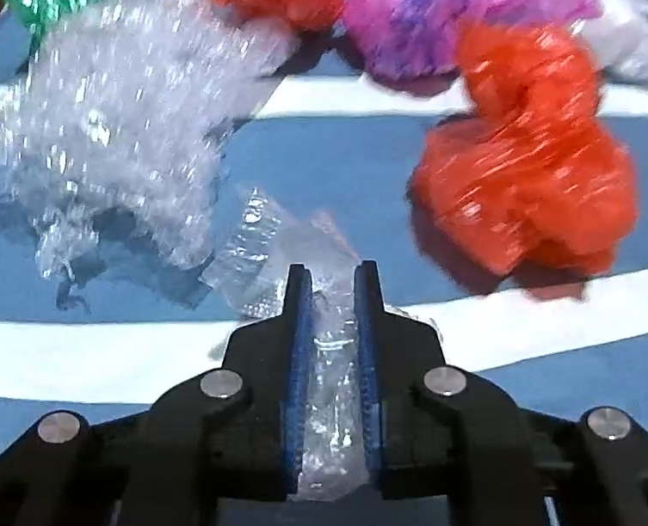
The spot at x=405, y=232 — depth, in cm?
About 20.2cm
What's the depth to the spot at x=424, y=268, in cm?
About 19.3cm
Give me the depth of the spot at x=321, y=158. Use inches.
About 8.7in
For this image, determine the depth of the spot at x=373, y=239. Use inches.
About 7.8in
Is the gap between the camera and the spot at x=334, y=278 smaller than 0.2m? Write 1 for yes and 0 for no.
1
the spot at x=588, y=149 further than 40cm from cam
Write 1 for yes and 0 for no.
0
